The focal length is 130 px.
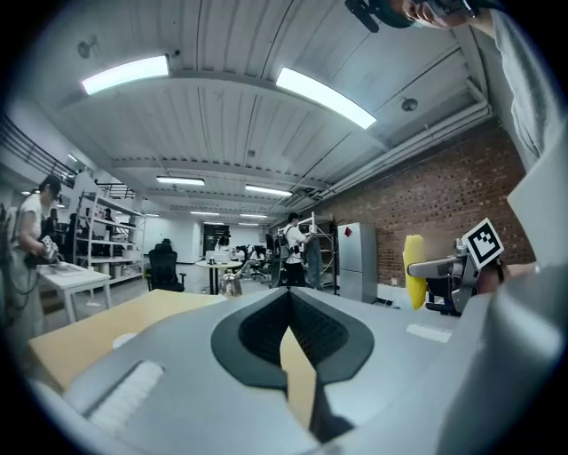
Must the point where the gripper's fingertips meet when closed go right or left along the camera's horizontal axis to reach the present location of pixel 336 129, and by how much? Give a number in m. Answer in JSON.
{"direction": "right", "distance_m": 0.781}

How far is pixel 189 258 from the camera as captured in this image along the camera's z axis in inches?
167.54

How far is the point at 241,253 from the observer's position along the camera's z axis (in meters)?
4.686

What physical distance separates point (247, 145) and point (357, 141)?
1.941 metres

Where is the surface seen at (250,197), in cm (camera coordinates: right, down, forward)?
(-124.3, -88.7, 455.1)

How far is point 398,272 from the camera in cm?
181.1

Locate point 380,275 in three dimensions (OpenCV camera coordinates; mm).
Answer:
(1792, 1011, 2129)

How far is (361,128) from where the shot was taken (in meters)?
1.456

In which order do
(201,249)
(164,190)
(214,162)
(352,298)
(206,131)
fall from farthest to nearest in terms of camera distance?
(201,249)
(164,190)
(214,162)
(352,298)
(206,131)

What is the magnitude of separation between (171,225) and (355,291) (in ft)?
19.932

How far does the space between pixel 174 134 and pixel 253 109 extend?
143.9 cm

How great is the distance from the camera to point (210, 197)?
4053 mm

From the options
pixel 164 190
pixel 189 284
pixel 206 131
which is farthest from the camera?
pixel 164 190

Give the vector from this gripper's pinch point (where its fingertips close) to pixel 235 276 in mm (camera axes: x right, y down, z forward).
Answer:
(-341, 304, 704)

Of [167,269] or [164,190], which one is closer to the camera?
[167,269]

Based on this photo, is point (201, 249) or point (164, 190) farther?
point (201, 249)

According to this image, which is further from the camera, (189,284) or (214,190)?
(214,190)

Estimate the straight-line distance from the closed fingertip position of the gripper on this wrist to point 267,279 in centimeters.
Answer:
444.8

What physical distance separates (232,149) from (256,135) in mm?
601

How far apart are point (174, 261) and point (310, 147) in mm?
3163

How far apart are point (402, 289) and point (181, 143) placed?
4.633 metres

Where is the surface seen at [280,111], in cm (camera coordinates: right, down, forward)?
(-7.0, -150.6, 149.2)

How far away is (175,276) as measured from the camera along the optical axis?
1828mm

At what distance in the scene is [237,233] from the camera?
5.213 metres

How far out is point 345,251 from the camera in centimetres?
232.6

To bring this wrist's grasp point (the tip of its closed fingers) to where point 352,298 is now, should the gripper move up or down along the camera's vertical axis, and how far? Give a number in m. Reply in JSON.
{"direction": "down", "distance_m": 1.288}

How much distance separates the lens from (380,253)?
2.203 meters
